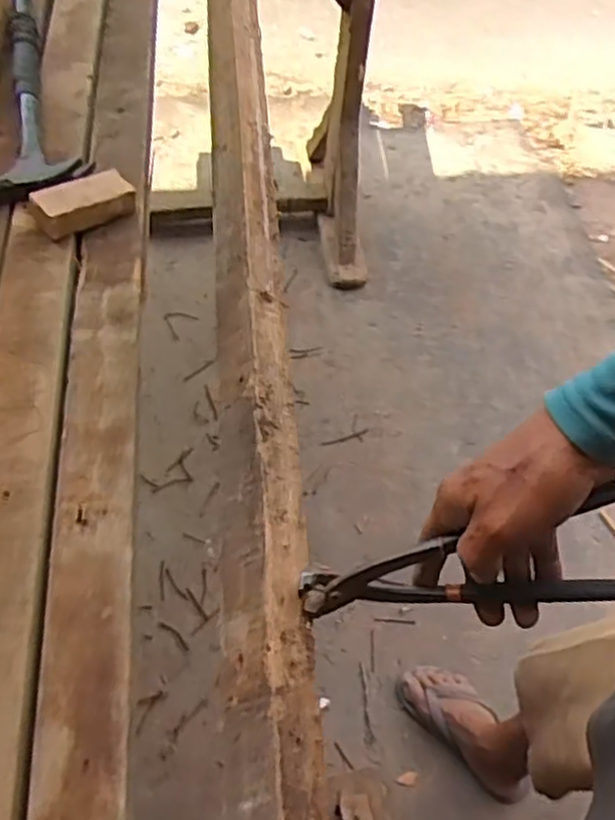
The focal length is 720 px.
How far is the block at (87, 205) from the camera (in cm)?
66.8
